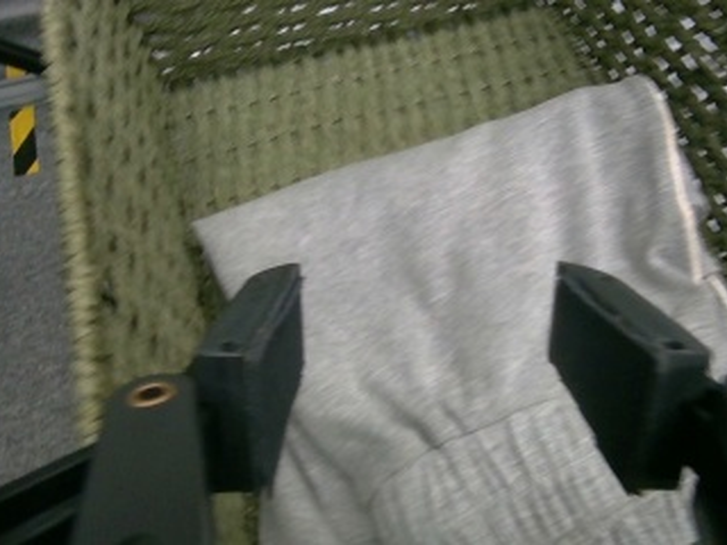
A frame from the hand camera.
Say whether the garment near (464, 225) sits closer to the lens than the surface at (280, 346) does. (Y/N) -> N
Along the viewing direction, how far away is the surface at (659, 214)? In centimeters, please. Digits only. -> 20.4
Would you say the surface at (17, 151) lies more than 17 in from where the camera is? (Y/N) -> Y
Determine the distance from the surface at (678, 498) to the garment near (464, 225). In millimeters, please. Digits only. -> 132
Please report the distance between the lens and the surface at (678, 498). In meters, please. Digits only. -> 0.166
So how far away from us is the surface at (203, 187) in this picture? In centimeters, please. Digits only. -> 26.0
